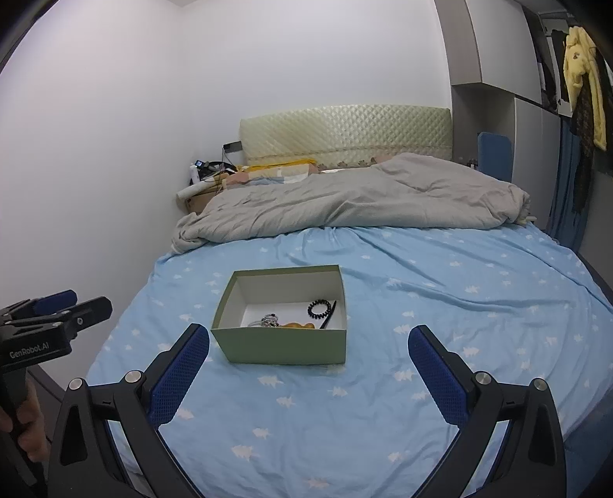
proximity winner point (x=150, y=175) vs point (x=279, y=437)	point (x=279, y=437)
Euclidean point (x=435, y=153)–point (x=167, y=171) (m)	2.12
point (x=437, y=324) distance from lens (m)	0.46
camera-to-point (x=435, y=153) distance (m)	1.69
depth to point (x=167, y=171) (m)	1.48
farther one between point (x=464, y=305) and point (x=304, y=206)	point (x=304, y=206)
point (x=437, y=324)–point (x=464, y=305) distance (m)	0.10
